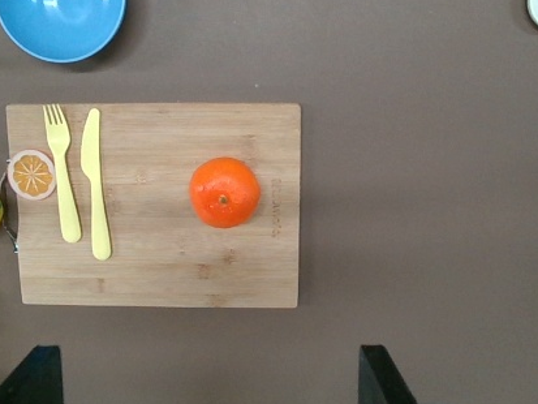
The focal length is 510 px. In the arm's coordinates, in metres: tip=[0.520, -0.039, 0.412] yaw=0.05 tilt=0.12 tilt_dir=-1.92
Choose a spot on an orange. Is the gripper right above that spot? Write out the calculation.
Orange: pixel (223, 189)
Where the gripper would land: (251, 150)
Gap right in the picture ≈ -0.028 m
Gap up in the picture ≈ -0.031 m
Picture right, in the arm's axes = (cos(yaw), sin(yaw)) = (cos(0.05), sin(0.05)) = (0.999, 0.050)
Picture up, in the arm's axes = (-sin(yaw), cos(yaw)) = (-0.050, 0.999)
Move = gap right × picture right + gap up × picture up = -0.028 × (0.999, 0.050) + (-0.031) × (-0.050, 0.999) = (-0.026, -0.032) m
New position = tip + move = (0.520, -0.039) + (-0.026, -0.032) = (0.494, -0.071) m
Length of the move = √((-0.026)² + (-0.032)²) = 0.041 m
Lined up (within 0.02 m)? 0.041 ≥ 0.02, so no
